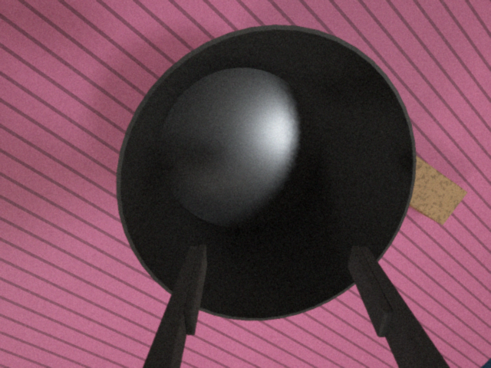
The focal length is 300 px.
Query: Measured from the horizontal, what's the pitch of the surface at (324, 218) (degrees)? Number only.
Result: 85
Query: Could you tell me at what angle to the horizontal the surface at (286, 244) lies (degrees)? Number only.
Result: 85
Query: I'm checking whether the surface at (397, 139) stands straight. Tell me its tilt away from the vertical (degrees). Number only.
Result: 1
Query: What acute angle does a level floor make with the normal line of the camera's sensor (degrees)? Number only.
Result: 70
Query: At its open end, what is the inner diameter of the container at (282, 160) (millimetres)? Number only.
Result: 112
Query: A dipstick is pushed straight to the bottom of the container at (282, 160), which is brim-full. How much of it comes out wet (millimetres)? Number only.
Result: 79
